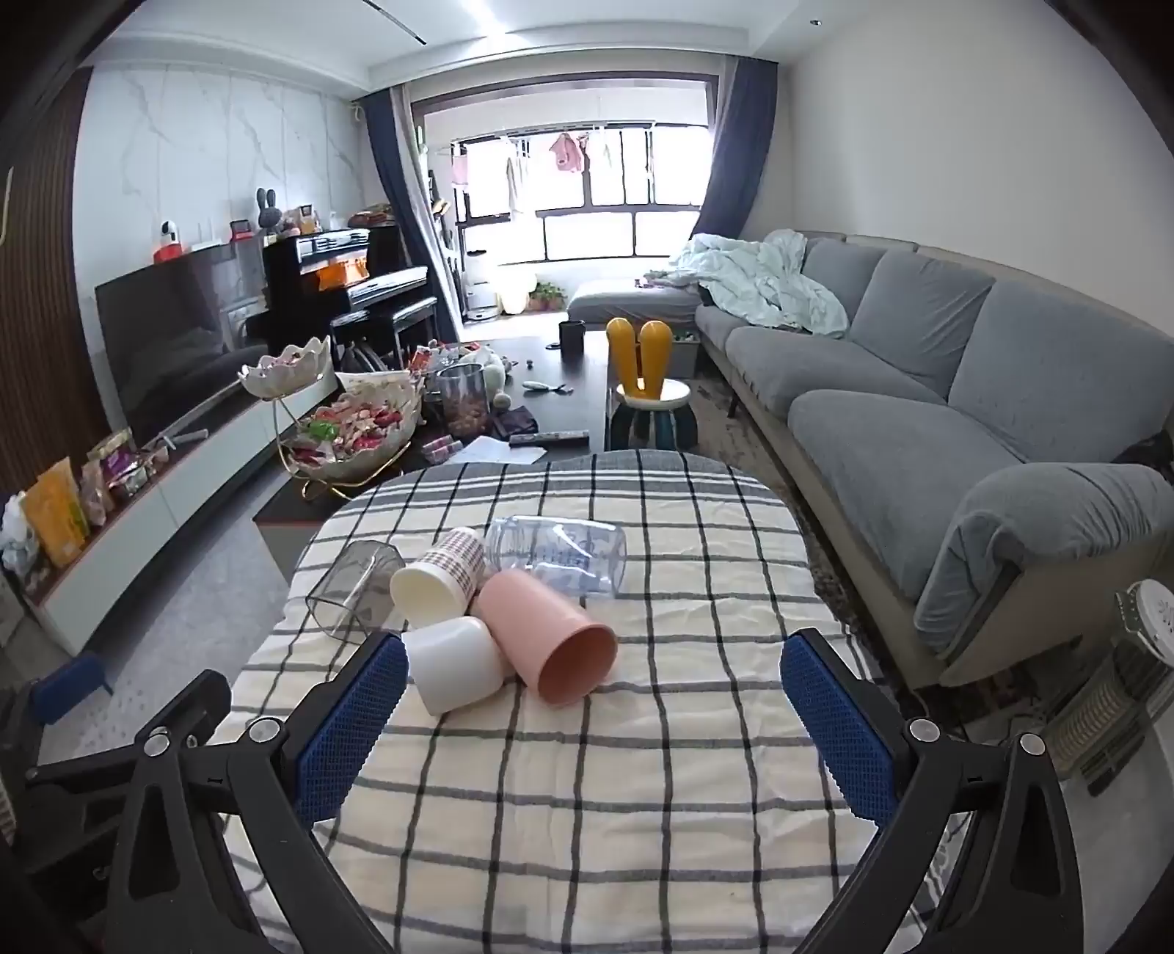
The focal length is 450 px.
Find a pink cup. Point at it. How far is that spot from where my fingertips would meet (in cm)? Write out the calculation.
Where the fingertips would meet: pixel (597, 629), depth ≈ 12.9 cm
Pink cup: pixel (527, 614), depth ≈ 31.7 cm
Forward = object depth - fingertip depth = 31.7 - 12.9 = 18.8 cm
Right of the fingertips ≈ -4.8 cm
Down from the fingertips ≈ 4.3 cm
Total distance = √(forward² + right² + down²) = √(18.8² + (-4.8)² + 4.3²) = 19.9 cm
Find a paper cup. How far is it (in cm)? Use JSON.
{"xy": [434, 588], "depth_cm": 35.4}
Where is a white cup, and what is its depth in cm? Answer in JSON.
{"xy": [458, 664], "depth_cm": 29.5}
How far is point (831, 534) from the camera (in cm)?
96.0
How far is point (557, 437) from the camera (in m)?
0.869
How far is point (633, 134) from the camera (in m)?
3.284
